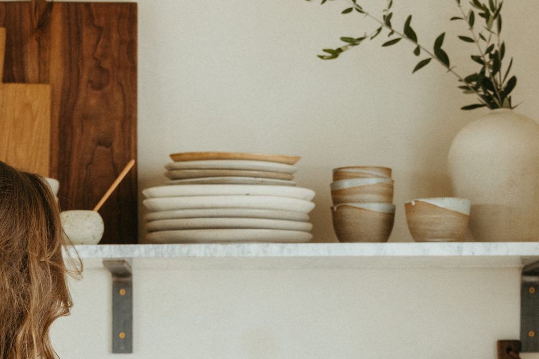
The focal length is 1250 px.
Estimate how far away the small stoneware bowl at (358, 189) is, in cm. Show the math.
Endpoints: (330, 191), (393, 190)
Actual span ≈ 10.6 cm
Span in the image = sqrt((393 - 330)^2 + (191 - 190)^2) = 63 px
Distance from the camera = focal length * actual span / span in the image = 1250 * 10.6 / 63 = 210.3 cm
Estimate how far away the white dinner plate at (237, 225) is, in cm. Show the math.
Endpoints: (145, 225), (312, 225)
Actual span ≈ 27.7 cm
Span in the image = 312 - 145 = 167 px
Distance from the camera = focal length * actual span / span in the image = 1250 * 27.7 / 167 = 207.3 cm
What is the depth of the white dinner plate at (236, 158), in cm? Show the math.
Endpoints: (169, 157), (300, 159)
Actual span ≈ 21.6 cm
Span in the image = sqrt((300 - 169)^2 + (159 - 157)^2) = 131 px
Distance from the camera = focal length * actual span / span in the image = 1250 * 21.6 / 131 = 206.1 cm
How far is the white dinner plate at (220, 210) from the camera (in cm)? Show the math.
Endpoints: (145, 214), (309, 215)
Actual span ≈ 27.2 cm
Span in the image = sqrt((309 - 145)^2 + (215 - 214)^2) = 164 px
Distance from the camera = focal length * actual span / span in the image = 1250 * 27.2 / 164 = 207.3 cm
